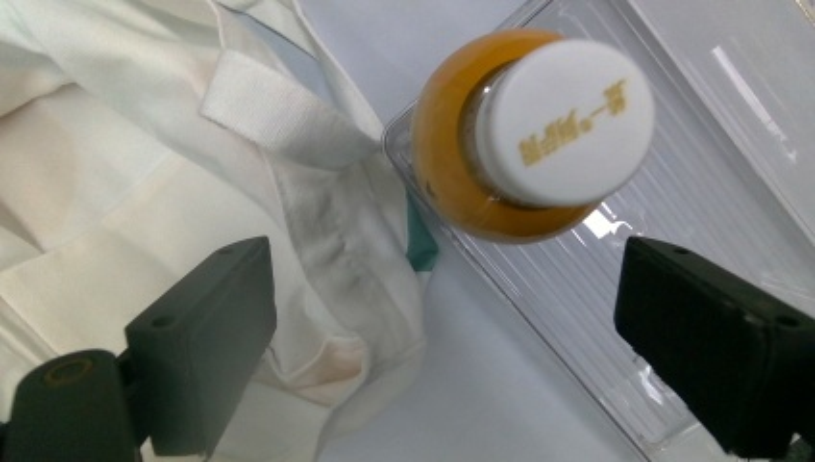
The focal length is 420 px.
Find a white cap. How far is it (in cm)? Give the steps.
Location: (564, 120)
Opposite edges: (475, 123), (652, 123)
Size in the image = 652 - 475 = 177 px
Actual size ≈ 3.1 cm
Distance = focal length · actual size / size in the image = 420 · 3.1 / 177 = 7.4 cm
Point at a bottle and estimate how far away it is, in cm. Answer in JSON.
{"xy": [533, 120], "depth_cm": 7.4}
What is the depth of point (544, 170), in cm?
7.5
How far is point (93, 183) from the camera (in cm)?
25.4
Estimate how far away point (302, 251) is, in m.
0.169
